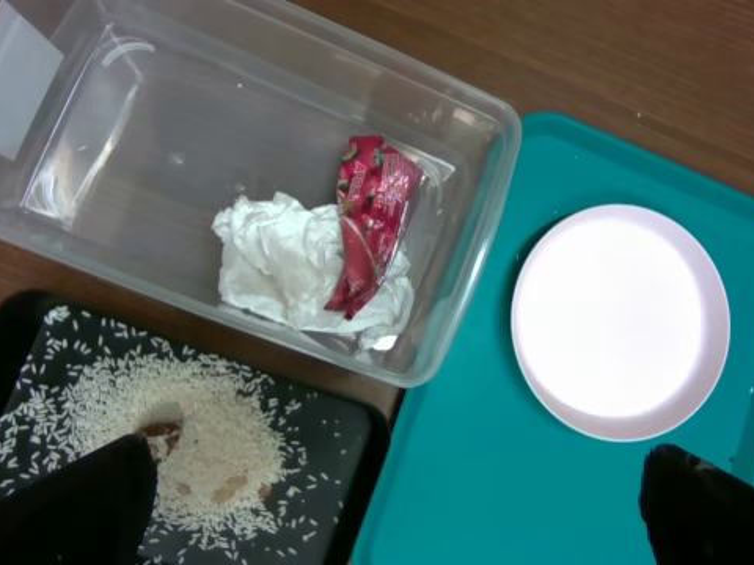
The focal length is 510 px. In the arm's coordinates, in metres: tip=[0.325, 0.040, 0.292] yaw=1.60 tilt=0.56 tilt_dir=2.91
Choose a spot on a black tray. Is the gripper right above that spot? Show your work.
Black tray: at (16, 336)
Going straight down, the gripper lands at: (340, 368)
Error right in the picture ~ -0.222 m
Error up in the picture ~ 0.017 m
Picture right, in the arm's axes = (cos(yaw), sin(yaw)) = (cos(1.60), sin(1.60)) = (-0.029, 1.000)
Picture up, in the arm's axes = (-sin(yaw), cos(yaw)) = (-1.000, -0.029)
Move = error right * picture right + error up * picture up = -0.222 * (-0.029, 1.000) + 0.017 * (-1.000, -0.029) = (-0.011, -0.222) m
New position = tip + move = (0.325, 0.040) + (-0.011, -0.222) = (0.314, -0.182) m
Length of the move = sqrt((-0.011)**2 + (-0.222)**2) = 0.222 m
Lined up (within 0.02 m)? 0.222 >= 0.02, so no
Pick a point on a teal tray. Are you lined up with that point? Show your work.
Teal tray: at (505, 492)
Going straight down, the gripper lands at: (340, 368)
Error right in the picture ~ 0.133 m
Error up in the picture ~ -0.102 m
Picture right, in the arm's axes = (cos(yaw), sin(yaw)) = (cos(1.60), sin(1.60)) = (-0.029, 1.000)
Picture up, in the arm's axes = (-sin(yaw), cos(yaw)) = (-1.000, -0.029)
Move = error right * picture right + error up * picture up = 0.133 * (-0.029, 1.000) + (-0.102) * (-1.000, -0.029) = (0.098, 0.136) m
New position = tip + move = (0.325, 0.040) + (0.098, 0.136) = (0.423, 0.176) m
Length of the move = sqrt(0.098**2 + 0.136**2) = 0.168 m
Lined up (within 0.02 m)? 0.168 >= 0.02, so no
